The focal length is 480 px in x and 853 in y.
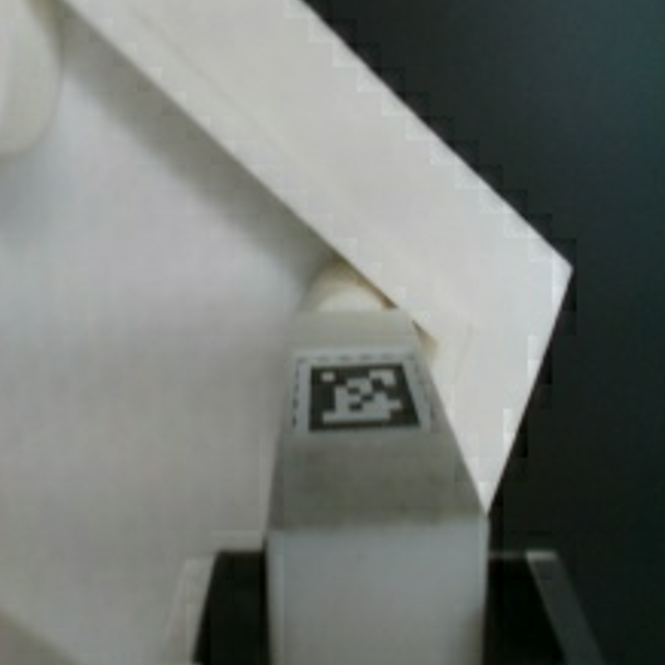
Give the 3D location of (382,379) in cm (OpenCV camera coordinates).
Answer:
(0.9, 0.5, 8.8)

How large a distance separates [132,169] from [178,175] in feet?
0.05

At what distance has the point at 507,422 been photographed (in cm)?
14.2

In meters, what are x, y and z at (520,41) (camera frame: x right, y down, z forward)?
(0.059, -0.052, 0.152)

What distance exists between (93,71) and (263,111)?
0.06 metres

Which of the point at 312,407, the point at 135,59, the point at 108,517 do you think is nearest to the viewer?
the point at 312,407

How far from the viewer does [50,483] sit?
6.73 inches

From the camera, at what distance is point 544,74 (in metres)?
0.15

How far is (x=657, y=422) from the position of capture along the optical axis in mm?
171

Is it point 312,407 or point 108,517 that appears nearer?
point 312,407

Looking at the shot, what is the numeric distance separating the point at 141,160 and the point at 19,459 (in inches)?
2.95

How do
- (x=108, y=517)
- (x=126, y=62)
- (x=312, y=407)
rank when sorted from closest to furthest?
(x=312, y=407)
(x=126, y=62)
(x=108, y=517)

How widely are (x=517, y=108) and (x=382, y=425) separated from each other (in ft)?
0.34

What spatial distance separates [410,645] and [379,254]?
0.249 feet

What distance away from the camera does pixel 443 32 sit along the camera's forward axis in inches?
5.96

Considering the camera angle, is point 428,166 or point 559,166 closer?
point 428,166

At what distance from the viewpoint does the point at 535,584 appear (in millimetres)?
77

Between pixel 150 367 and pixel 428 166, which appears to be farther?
pixel 150 367

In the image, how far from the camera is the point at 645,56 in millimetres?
153

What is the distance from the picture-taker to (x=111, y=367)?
0.542ft

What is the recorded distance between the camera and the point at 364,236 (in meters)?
0.13

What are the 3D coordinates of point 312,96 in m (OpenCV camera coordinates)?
(-0.005, -0.035, 0.127)

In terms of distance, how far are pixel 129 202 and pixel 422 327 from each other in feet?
0.32
